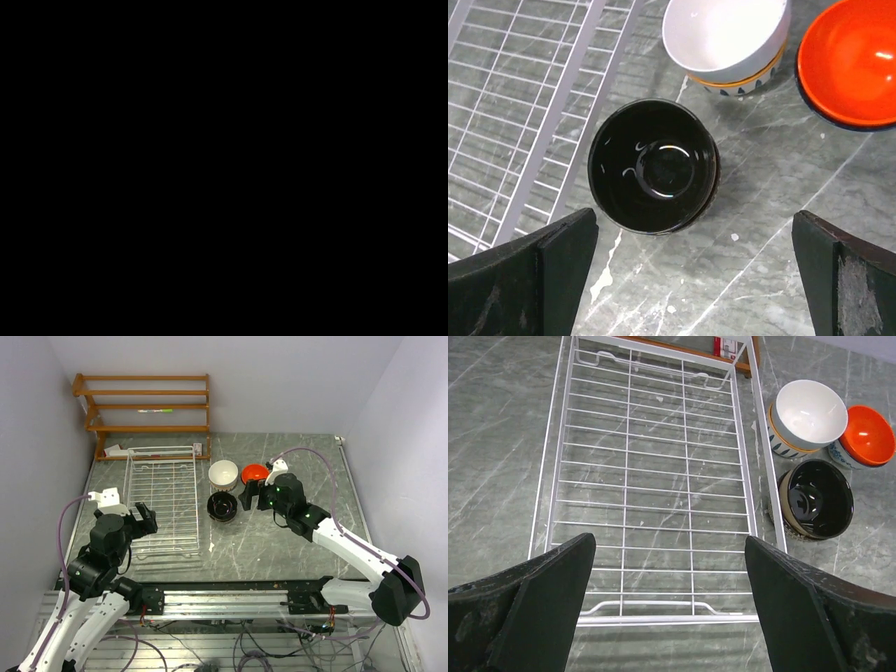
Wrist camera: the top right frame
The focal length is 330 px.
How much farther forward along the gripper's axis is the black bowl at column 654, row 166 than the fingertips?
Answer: 13.3 centimetres
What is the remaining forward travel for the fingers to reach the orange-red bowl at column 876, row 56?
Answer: 17.9 centimetres
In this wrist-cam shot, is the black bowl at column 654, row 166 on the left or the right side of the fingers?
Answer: left
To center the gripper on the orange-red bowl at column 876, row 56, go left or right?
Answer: right
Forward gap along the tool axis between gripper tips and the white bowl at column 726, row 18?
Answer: 22.3 centimetres
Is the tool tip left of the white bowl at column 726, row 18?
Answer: yes
